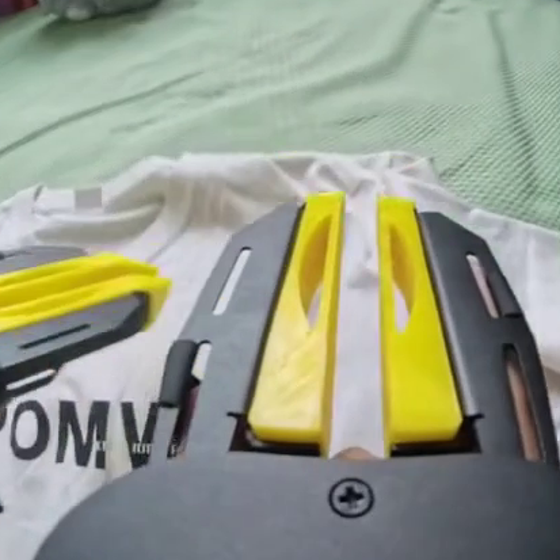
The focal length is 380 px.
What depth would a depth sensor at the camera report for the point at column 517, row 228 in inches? 10.9 inches
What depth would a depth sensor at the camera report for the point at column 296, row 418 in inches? 2.6 inches
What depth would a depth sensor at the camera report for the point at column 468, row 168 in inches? 12.9 inches
